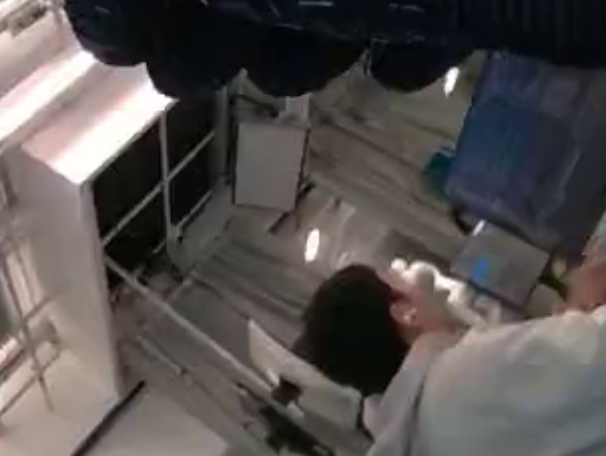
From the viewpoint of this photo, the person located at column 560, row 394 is 108.8 centimetres away.
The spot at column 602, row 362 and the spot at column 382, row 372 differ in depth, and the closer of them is the spot at column 602, row 362.
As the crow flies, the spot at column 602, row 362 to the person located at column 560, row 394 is 6.8 centimetres.
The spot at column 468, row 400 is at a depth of 114.7 centimetres.
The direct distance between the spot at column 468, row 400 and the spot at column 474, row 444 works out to 6.4 centimetres.
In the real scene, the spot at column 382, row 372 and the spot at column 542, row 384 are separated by 25.4 centimetres, point to point.
